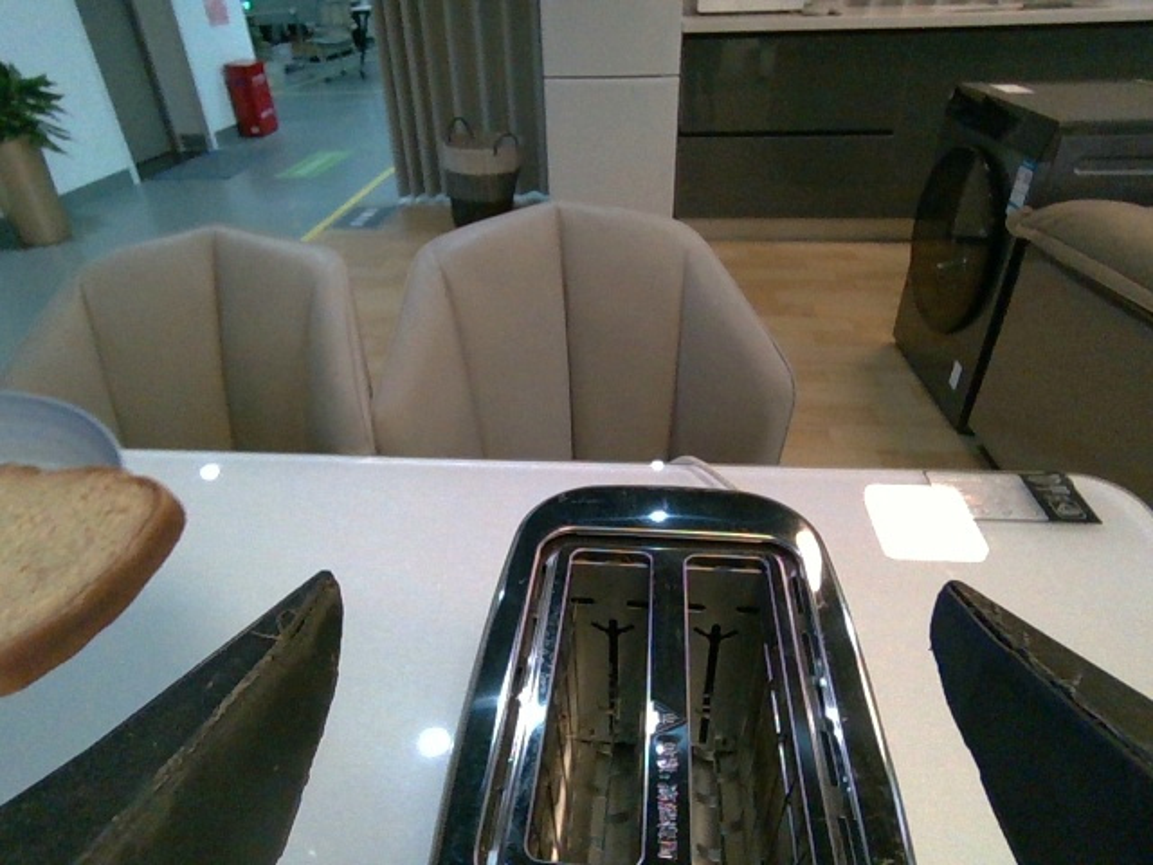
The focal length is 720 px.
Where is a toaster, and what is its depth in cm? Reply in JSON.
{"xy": [674, 685], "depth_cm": 27.5}
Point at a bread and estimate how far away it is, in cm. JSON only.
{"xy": [63, 550], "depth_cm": 23.7}
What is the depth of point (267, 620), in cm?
8.6
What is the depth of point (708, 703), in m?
0.384
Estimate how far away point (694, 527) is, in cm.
34.6
